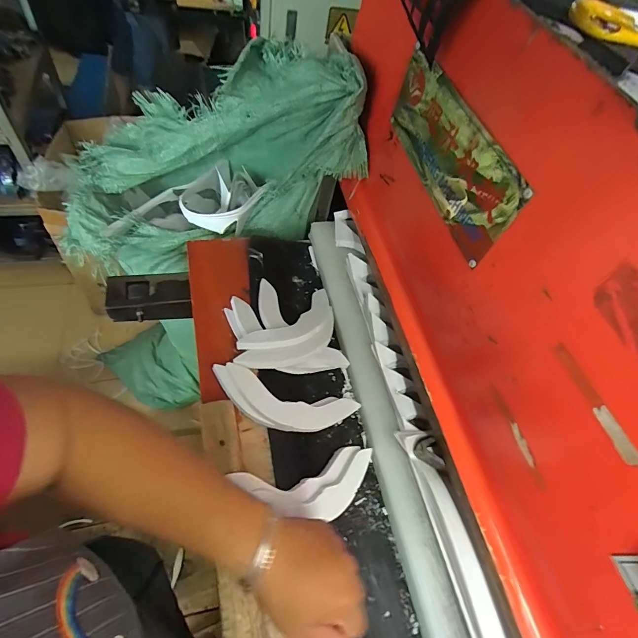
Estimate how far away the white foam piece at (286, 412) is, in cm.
49.9
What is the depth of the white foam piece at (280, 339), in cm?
55.3
